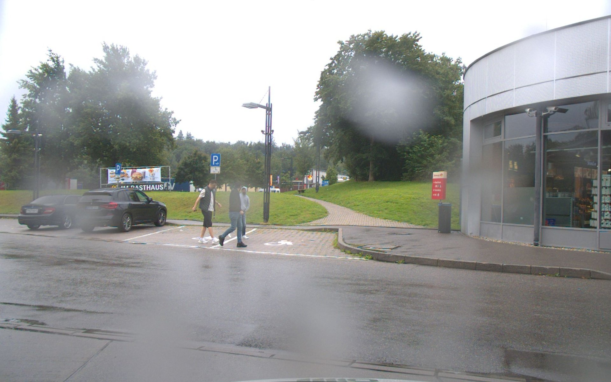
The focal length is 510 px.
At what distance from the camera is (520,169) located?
22002 mm

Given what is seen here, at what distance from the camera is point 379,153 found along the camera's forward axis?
45.3 metres

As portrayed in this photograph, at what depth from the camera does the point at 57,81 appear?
172 ft

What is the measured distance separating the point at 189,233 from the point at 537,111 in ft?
41.1

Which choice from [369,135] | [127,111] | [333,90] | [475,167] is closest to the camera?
[475,167]

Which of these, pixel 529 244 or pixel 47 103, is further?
pixel 47 103

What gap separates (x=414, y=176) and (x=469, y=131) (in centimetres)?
2664

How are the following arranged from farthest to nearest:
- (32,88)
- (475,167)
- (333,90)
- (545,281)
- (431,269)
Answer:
(32,88) → (333,90) → (475,167) → (431,269) → (545,281)

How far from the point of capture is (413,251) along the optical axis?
1195cm

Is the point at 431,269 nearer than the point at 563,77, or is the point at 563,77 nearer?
the point at 431,269

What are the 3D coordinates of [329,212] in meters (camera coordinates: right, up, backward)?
(0.93, -1.19, -25.85)

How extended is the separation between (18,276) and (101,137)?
4583cm

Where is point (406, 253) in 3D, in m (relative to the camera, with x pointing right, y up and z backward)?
(2.19, -1.42, -11.76)

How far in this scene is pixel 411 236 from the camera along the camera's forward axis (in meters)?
15.7

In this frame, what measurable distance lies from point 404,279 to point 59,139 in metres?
49.6

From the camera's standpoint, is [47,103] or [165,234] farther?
[47,103]

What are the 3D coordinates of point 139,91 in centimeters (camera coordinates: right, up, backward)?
(-1732, 926, -5202)

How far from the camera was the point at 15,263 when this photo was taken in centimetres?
1063

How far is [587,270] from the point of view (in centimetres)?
951

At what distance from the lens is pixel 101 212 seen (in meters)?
19.4

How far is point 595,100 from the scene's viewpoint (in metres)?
13.4

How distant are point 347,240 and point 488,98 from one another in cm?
597

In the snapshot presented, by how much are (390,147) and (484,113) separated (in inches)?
1232
